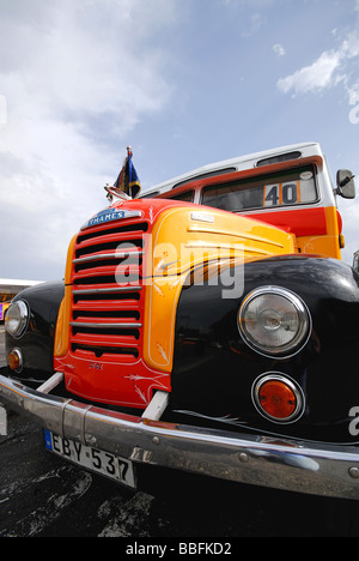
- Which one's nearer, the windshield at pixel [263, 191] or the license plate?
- The license plate.
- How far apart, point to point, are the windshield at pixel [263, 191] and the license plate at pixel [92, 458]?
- 2.23 m.
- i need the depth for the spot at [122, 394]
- 1.51 m.
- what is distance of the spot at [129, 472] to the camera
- 1.37 m.
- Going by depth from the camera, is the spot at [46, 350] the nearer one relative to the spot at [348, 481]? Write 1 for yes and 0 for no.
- 0
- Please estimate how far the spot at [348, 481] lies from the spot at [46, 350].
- 1.45 m.
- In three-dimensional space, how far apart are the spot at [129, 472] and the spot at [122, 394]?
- 0.30 m.
